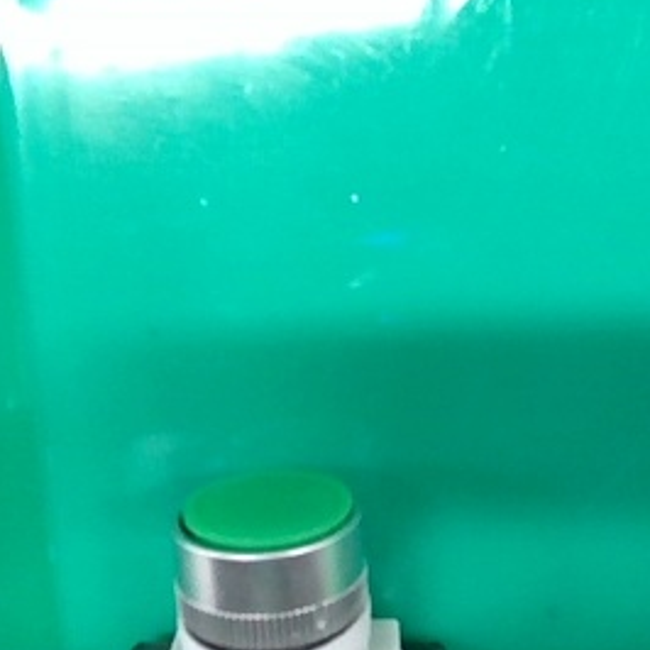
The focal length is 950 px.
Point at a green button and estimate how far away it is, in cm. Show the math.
Position in the image: (279, 509)
Opposite edges: (184, 511), (350, 511)
Apparent size = 350 - 184 = 166 px
Real size ~ 2.3 cm
Distance from the camera = focal length * real size / apparent size = 950 * 2.3 / 166 = 13.2 cm
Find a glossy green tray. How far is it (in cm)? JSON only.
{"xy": [599, 172], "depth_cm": 14.2}
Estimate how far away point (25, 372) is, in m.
0.152
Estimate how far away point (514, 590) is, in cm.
15.5
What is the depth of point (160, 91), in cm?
14.4
